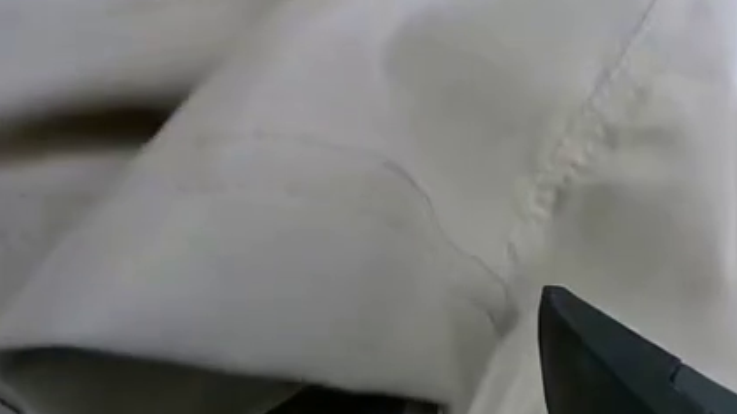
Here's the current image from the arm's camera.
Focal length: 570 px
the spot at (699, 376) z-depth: 6.5 cm
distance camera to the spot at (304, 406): 6.2 cm
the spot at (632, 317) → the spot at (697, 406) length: 10.9 cm
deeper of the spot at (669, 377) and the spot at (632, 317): The spot at (632, 317)
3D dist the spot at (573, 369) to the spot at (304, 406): 4.0 cm
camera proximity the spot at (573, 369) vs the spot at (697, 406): The spot at (697, 406)
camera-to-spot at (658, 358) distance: 7.0 cm
